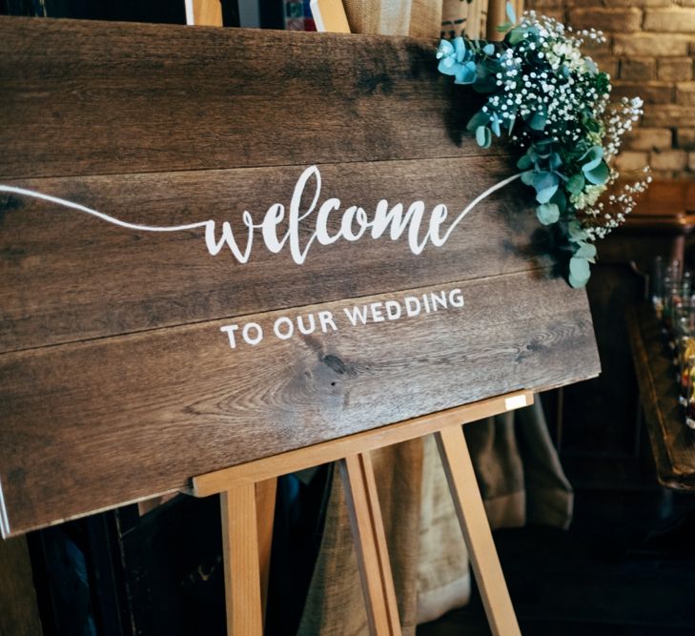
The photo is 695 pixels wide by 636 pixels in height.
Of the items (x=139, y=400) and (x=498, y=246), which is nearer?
(x=139, y=400)

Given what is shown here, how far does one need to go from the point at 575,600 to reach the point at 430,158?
165cm

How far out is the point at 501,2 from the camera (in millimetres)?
2439

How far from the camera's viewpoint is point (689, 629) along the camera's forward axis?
217 centimetres

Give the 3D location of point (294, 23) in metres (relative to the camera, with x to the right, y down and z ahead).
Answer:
(-0.15, -0.84, 2.08)

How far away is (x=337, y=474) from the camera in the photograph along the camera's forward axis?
5.88 ft

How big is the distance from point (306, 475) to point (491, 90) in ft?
3.70

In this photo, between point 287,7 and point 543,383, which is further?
point 287,7

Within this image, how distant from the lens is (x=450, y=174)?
55.0 inches

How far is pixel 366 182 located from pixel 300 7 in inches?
39.5

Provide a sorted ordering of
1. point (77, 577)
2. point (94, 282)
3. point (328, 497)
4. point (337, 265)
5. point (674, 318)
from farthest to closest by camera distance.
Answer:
point (674, 318) > point (328, 497) > point (77, 577) > point (337, 265) > point (94, 282)

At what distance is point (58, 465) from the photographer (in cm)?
100

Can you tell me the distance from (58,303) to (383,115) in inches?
25.8

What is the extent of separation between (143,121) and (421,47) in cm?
57

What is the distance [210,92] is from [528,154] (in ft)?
2.22

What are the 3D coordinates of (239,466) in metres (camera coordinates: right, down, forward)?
(-0.17, 0.23, 1.13)

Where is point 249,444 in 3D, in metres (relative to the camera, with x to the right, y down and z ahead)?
(-0.16, 0.20, 1.15)

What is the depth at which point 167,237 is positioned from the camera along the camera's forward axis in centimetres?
109

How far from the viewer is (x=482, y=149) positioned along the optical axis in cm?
144

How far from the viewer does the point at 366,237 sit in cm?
129

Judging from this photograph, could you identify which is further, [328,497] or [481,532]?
[328,497]

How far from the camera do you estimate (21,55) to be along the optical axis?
0.99 m

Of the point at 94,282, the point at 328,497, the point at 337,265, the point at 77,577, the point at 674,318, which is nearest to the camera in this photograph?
the point at 94,282
